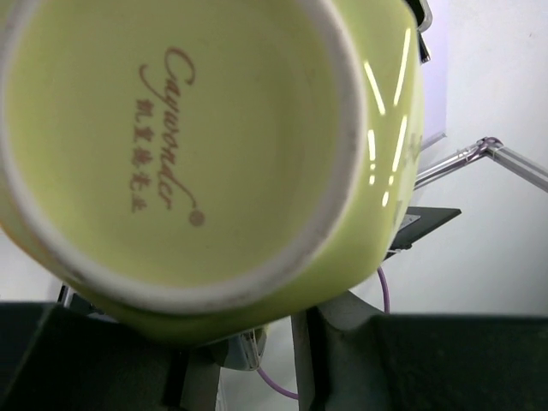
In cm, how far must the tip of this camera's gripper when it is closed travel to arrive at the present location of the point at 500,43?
94.6

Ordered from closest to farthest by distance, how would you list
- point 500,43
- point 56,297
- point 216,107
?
point 216,107
point 56,297
point 500,43

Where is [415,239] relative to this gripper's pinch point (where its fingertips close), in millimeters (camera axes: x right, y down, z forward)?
(325, 53, 597)

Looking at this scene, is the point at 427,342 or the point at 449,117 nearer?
the point at 427,342

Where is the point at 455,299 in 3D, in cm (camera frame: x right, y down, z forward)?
(77.1, 38.7, 140.5)

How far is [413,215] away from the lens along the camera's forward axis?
0.88 m

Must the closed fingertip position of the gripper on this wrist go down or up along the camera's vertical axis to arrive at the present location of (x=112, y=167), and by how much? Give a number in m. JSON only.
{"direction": "up", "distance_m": 0.024}

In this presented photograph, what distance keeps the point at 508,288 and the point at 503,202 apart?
0.57 meters

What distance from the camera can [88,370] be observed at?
4.2 centimetres

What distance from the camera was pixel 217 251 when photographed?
2.11 inches

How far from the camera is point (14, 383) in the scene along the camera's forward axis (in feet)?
0.10

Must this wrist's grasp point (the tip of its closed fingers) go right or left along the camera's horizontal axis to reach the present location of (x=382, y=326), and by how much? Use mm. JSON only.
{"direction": "right", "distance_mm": 17}

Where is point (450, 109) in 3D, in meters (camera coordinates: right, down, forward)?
(0.463, -0.256, 0.865)

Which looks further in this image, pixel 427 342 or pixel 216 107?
pixel 216 107

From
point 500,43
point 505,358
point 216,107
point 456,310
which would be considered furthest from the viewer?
point 456,310

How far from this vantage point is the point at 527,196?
1175mm

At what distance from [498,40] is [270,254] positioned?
1001 millimetres

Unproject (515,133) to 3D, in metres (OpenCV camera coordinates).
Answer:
(0.723, -0.222, 0.986)

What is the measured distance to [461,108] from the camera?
874mm

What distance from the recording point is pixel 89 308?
0.57 m

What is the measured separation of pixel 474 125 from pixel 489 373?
1074 millimetres

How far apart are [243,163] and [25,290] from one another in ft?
1.80

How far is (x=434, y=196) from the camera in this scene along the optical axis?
1.03 meters

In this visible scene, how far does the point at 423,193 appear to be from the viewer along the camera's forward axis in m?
1.01

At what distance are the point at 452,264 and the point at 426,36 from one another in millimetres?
875

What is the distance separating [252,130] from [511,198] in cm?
138.4

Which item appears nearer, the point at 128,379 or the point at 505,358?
the point at 505,358
